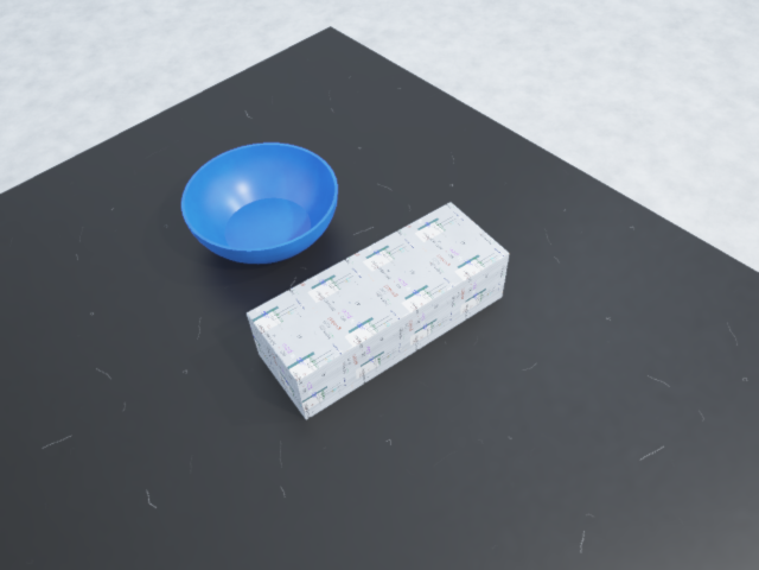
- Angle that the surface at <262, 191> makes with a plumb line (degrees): 49
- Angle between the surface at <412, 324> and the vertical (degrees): 0
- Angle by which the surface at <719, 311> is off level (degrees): 0
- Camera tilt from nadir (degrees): 39
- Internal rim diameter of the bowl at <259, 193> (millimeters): 148
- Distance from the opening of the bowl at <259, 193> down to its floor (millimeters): 49
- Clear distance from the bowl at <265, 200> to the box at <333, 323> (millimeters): 55
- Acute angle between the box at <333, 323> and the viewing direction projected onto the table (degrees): 57
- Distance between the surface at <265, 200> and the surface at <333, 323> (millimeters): 235
